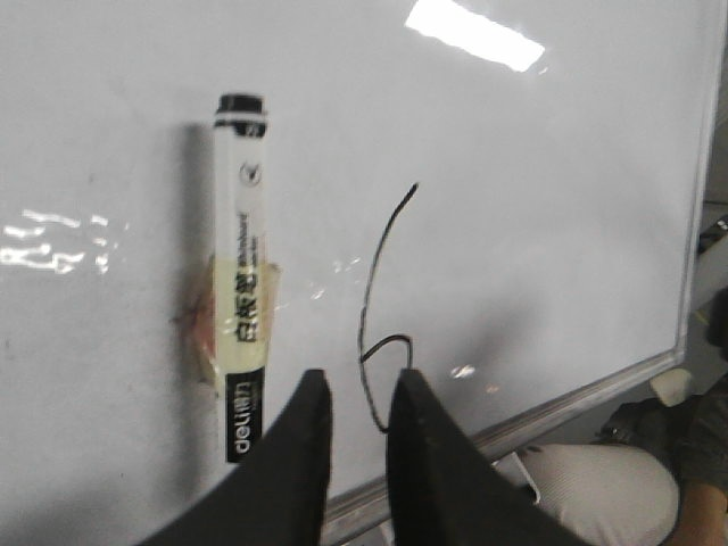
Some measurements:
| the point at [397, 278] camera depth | 9 inches |
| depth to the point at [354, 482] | 9 inches |
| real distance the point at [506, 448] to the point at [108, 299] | 10 inches |
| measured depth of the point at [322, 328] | 8 inches |
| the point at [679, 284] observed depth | 21 inches |
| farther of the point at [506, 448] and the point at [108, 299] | The point at [506, 448] |
